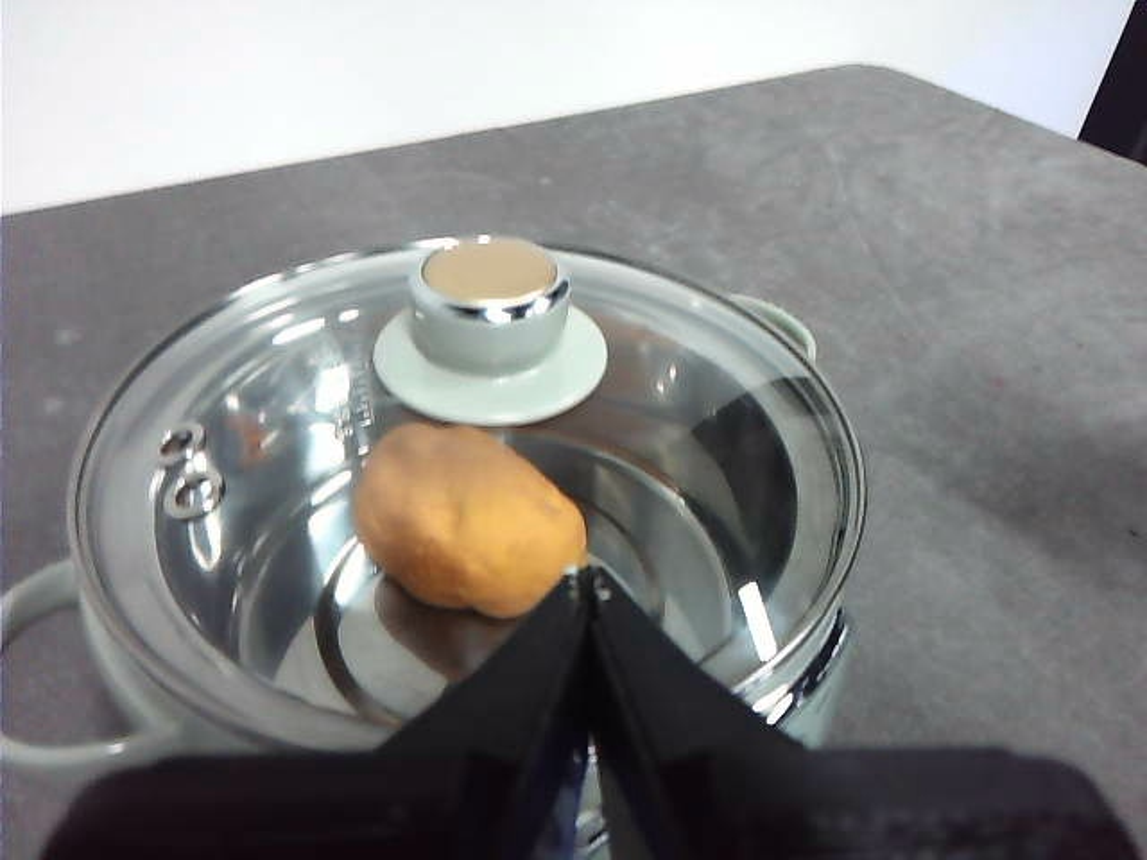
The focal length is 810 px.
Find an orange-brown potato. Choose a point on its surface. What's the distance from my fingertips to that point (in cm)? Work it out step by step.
Where the fingertips would meet: at (586, 595), depth: about 13.3 cm
Orange-brown potato: at (470, 518), depth: about 29.0 cm
Ahead = object depth - fingertip depth = 29.0 - 13.3 = 15.7 cm
Right of the fingertips: about -4.2 cm
Down from the fingertips: about 0.4 cm
Distance = sqrt(ahead^2 + right^2 + down^2) = sqrt(15.7^2 + (-4.2)^2 + 0.4^2) = 16.3 cm
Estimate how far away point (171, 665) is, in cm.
19.5
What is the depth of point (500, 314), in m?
0.221
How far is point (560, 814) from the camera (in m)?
0.102
